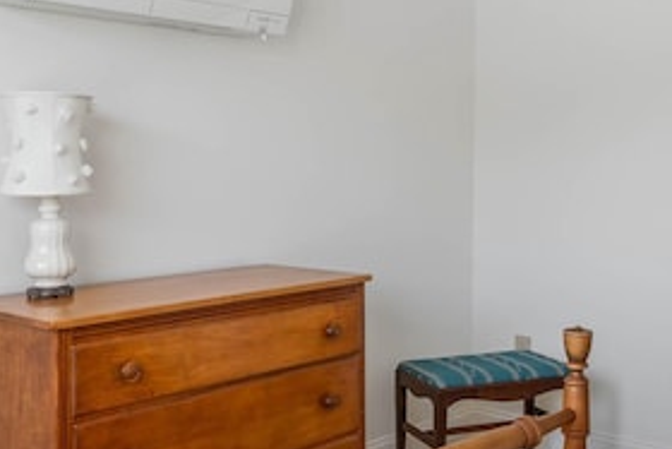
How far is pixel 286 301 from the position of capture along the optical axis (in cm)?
259

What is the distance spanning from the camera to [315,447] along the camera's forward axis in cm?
270

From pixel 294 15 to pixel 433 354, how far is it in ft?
5.22

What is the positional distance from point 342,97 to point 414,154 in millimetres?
491

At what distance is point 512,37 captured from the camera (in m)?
3.91

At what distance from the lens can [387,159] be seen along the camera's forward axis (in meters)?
3.68

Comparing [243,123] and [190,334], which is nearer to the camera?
[190,334]

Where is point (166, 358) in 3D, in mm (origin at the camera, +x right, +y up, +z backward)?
(-422, -337, -2293)

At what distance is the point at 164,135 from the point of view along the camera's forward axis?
2.87 meters

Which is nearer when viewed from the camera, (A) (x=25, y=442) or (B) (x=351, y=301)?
(A) (x=25, y=442)

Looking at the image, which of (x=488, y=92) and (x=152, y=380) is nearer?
(x=152, y=380)

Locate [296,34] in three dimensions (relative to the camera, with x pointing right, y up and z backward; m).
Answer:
(-0.14, 0.70, -3.28)

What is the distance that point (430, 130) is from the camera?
12.7 ft

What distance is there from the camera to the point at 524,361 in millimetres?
3439

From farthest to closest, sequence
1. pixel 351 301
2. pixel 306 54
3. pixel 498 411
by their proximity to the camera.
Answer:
1. pixel 498 411
2. pixel 306 54
3. pixel 351 301

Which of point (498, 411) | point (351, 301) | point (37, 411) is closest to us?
point (37, 411)

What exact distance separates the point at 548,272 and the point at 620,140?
2.17ft

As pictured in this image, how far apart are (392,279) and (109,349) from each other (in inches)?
67.7

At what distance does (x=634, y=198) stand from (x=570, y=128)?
421 millimetres

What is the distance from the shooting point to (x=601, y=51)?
3618 millimetres

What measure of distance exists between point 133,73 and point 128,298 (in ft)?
2.57

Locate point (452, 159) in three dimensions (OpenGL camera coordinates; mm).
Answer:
(532, 295, -3978)
